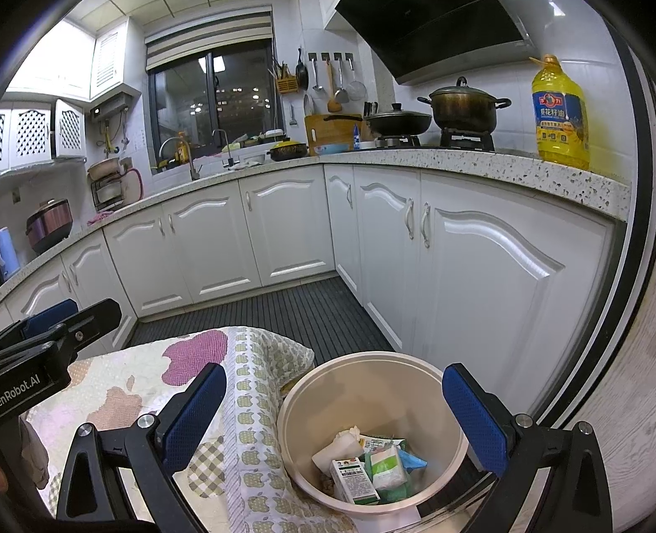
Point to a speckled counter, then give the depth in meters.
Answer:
(474,164), 0.346 meters

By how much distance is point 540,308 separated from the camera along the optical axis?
29.0 cm

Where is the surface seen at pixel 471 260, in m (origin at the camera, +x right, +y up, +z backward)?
(0.276, 0.016, -0.443)

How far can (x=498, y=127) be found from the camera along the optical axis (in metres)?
0.761

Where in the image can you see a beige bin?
(303, 397)

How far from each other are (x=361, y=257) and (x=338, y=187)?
36.1 centimetres

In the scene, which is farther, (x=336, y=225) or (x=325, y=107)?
(x=325, y=107)

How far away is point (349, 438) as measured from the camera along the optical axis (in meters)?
0.387

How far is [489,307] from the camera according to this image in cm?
41.0

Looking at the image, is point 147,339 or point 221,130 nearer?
point 147,339

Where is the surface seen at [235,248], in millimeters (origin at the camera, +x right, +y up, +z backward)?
(-530, 111, -1404)

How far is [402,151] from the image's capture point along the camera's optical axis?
0.545m

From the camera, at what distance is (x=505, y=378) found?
369mm

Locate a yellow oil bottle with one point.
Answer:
[561,114]

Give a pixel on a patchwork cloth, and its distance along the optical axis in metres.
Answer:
[249, 414], 0.247 metres

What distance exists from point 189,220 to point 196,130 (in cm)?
93.6

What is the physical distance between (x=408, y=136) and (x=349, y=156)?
1.252 ft

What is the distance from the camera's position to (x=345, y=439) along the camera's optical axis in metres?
0.387

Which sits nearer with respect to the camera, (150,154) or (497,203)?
(497,203)

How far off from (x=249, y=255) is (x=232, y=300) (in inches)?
12.48

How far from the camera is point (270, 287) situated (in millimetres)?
1557
